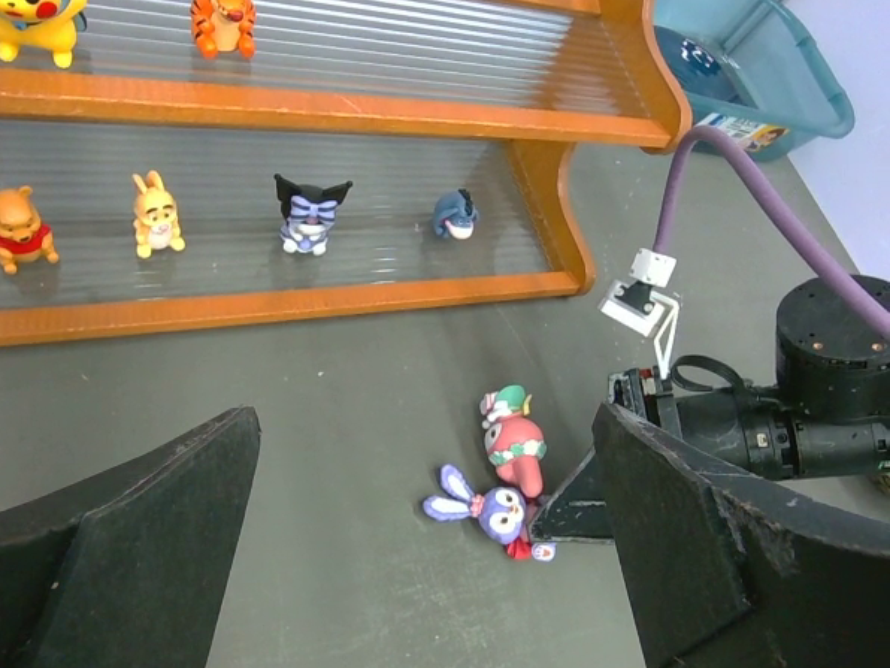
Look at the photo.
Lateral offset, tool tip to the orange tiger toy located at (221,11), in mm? 92 to the left
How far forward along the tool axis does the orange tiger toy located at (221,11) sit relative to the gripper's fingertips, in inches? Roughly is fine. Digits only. 8
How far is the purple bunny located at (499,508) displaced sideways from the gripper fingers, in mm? 50 to the right
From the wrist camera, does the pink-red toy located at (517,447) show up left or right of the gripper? right
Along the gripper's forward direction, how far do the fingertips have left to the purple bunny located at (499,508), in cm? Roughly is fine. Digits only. 8
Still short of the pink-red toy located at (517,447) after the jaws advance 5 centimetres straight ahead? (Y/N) Y
